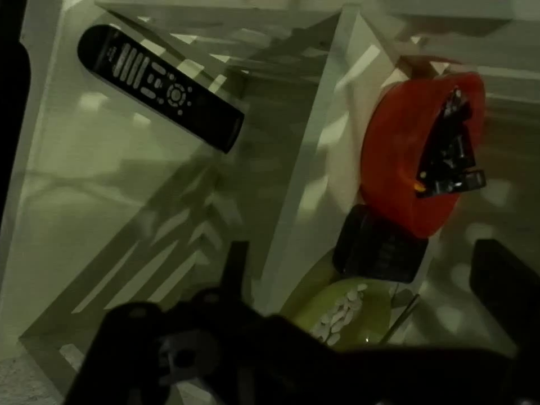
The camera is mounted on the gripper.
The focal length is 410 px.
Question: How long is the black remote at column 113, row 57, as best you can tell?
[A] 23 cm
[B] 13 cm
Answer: [A]

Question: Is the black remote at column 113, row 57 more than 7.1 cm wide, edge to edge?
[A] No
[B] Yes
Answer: [A]

